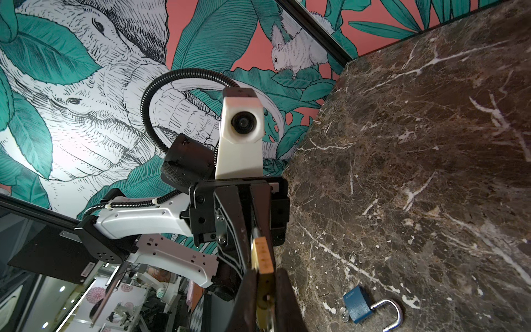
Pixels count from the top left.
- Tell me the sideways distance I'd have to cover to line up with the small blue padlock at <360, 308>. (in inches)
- Right 5.8 in.
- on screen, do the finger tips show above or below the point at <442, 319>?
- Above.
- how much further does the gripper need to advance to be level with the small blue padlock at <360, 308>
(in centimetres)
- 9.8 cm.
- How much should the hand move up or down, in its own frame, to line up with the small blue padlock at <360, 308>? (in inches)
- Down 8.1 in.
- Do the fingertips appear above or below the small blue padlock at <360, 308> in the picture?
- Above.
